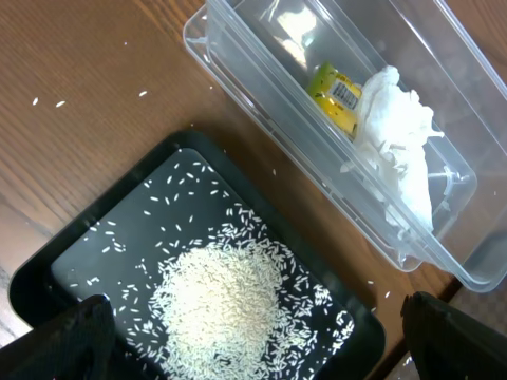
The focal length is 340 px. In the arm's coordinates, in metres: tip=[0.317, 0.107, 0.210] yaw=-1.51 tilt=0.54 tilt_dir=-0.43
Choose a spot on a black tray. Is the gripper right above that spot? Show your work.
Black tray: pixel (71, 260)
Spot straight below the gripper: (187, 231)
Gap right in the image ≈ -0.094 m
Gap up in the image ≈ -0.021 m
Image right, in the arm's axes = (cos(yaw), sin(yaw)) = (cos(-1.51), sin(-1.51)) = (0.061, -0.998)
Image up, in the arm's axes = (-sin(yaw), cos(yaw)) = (0.998, 0.061)
Move = gap right * image right + gap up * image up = -0.094 * (0.061, -0.998) + (-0.021) * (0.998, 0.061) = (-0.027, 0.093) m
Target = tip + move = (0.317, 0.107) + (-0.027, 0.093) = (0.290, 0.200) m
Length of the move = sqrt((-0.027)^2 + 0.093^2) = 0.097 m
Lined up (within 0.02 m)? 0.097 >= 0.02, so no
